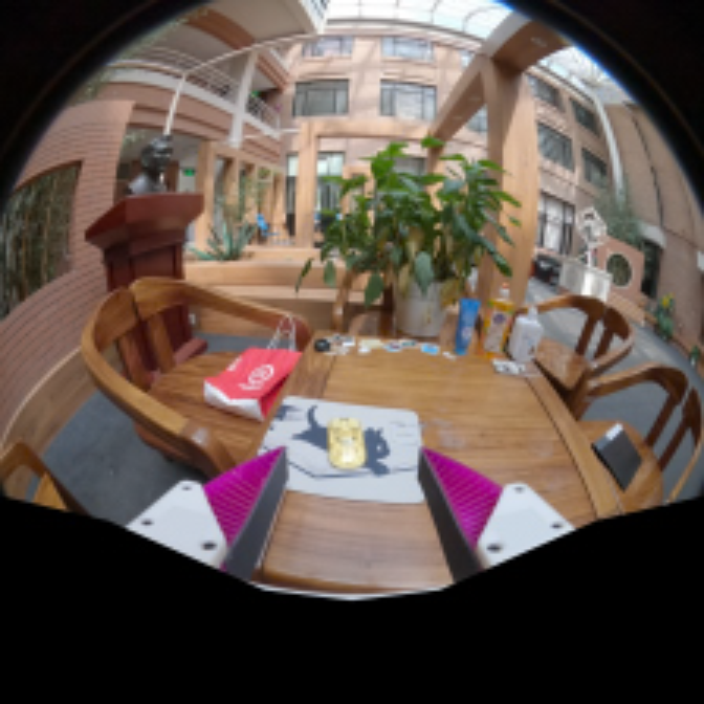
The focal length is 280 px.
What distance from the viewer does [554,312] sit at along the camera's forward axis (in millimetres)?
3275

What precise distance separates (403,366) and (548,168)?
8837 millimetres

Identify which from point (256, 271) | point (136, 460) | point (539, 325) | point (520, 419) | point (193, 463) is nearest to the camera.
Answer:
point (520, 419)

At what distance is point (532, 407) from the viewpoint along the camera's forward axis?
530mm

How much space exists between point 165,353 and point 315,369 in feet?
2.182

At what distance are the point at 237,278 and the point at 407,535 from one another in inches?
95.93

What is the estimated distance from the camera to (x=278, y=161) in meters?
6.102

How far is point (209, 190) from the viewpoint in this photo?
4094 mm

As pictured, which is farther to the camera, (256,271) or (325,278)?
(256,271)

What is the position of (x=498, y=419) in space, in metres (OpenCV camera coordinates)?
(0.299, 0.140, 0.496)

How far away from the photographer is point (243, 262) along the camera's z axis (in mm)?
2399

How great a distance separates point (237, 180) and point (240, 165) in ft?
1.505

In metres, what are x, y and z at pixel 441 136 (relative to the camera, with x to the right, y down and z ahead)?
(1.408, -3.384, 3.148)

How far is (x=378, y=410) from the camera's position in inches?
20.28

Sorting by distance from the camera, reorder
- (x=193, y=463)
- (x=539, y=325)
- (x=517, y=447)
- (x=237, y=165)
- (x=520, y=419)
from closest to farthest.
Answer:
(x=517, y=447)
(x=520, y=419)
(x=193, y=463)
(x=539, y=325)
(x=237, y=165)

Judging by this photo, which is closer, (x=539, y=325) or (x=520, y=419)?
(x=520, y=419)

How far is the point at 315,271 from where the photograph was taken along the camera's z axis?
6.875ft

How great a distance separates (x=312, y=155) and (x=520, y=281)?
158.75 inches

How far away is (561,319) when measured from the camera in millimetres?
3040

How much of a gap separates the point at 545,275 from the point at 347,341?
272.19 inches

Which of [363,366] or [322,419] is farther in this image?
[363,366]

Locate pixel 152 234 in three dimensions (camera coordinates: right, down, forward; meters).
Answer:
(-1.049, -0.614, 1.048)

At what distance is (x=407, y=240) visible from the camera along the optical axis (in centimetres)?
101.3
